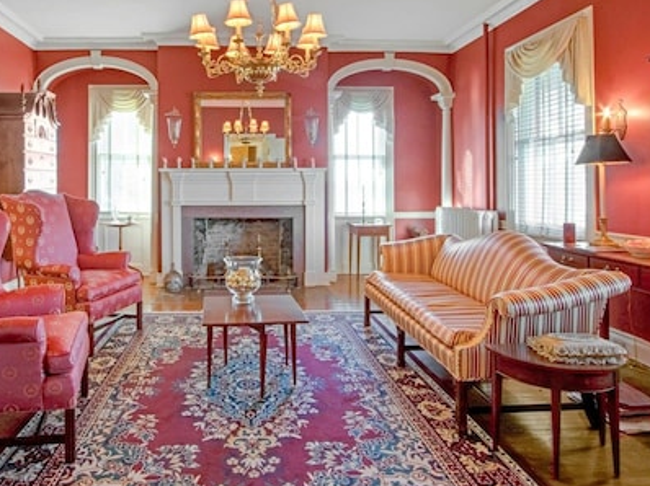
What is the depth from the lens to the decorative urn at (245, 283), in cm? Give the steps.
Opposite edges: (242, 255), (242, 304)
True size across the view ≈ 33.2 cm
Apparent size = 304 - 255 = 49 px
Focal length ≈ 540 px
Distance from the camera = focal length · true size / apparent size = 540 · 33.2 / 49 = 365.9 cm
